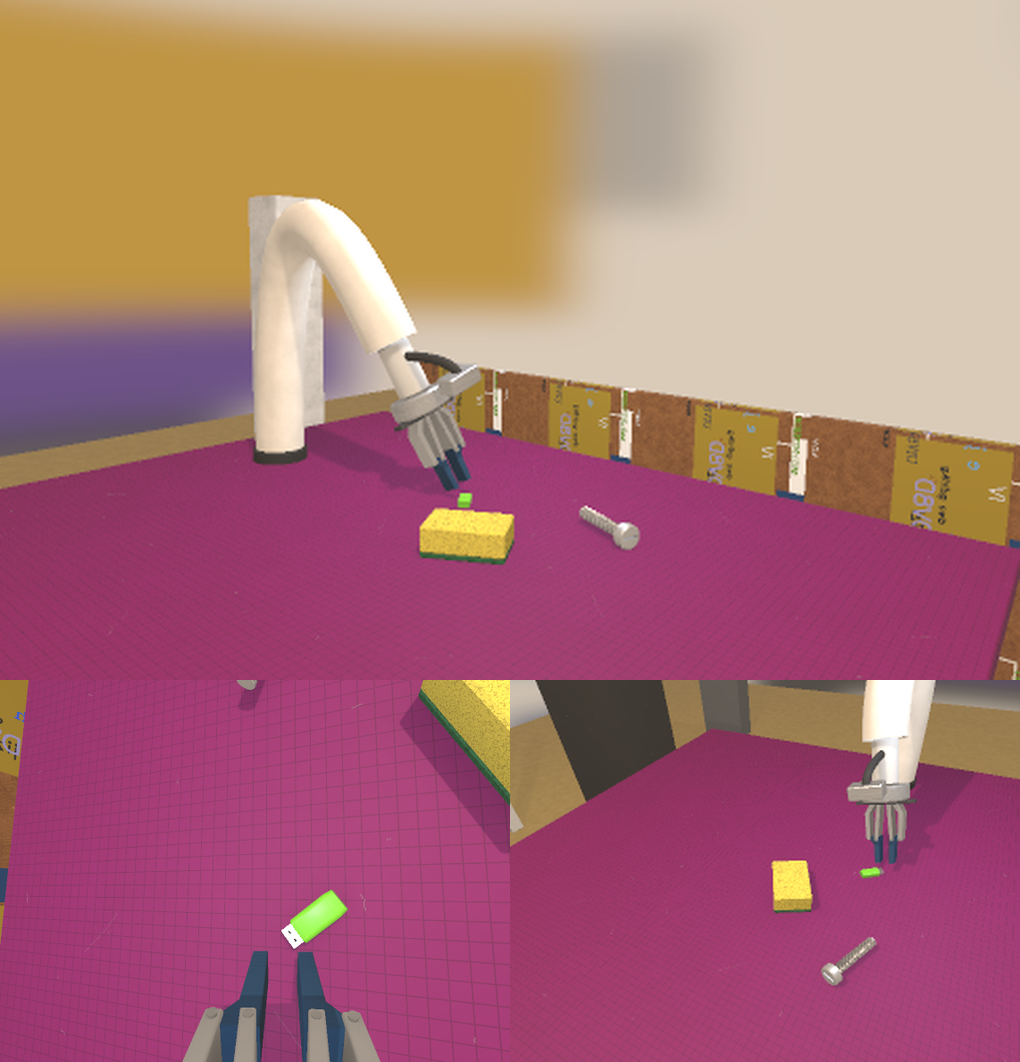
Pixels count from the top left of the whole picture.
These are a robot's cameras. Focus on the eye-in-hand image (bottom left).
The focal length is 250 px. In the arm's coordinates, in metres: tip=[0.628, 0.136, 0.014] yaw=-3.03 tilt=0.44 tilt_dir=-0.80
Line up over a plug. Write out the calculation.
Plug: at (314, 918)
Going straight down, the gripper lands at: (290, 960)
Gap right in the image ≈ 0.018 m
Gap up in the image ≈ 0.030 m
Image right, in the arm's axes = (cos(yaw), sin(yaw)) = (cos(-3.03), sin(-3.03)) = (-0.994, -0.111)
Image up, in the arm's axes = (-sin(yaw), cos(yaw)) = (0.111, -0.994)
Move = gap right × image right + gap up × image up = 0.018 × (-0.994, -0.111) + 0.030 × (0.111, -0.994) = (-0.015, -0.032) m
New position = tip + move = (0.628, 0.136) + (-0.015, -0.032) = (0.613, 0.104) m
Length of the move = √((-0.015)² + (-0.032)²) = 0.035 m
Lined up to begin with (within 0.02 m)? 0.035 ≥ 0.02, so no
